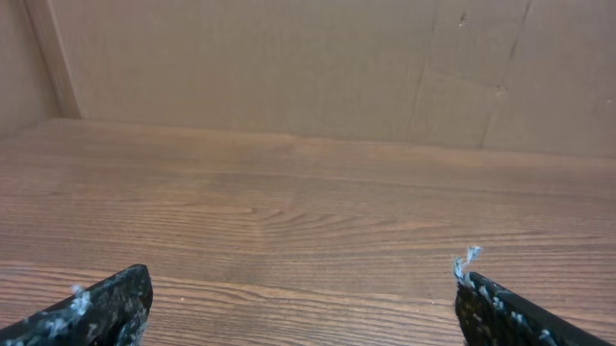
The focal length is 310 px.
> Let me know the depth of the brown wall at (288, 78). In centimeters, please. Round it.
approximately 57 centimeters
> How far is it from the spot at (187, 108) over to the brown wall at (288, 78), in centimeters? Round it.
approximately 21 centimeters
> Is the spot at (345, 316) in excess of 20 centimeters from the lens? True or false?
true
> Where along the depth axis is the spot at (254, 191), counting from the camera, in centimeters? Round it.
approximately 44 centimeters
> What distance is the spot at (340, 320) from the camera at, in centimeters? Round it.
approximately 27 centimeters
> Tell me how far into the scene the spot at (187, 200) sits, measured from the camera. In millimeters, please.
approximately 412 millimeters
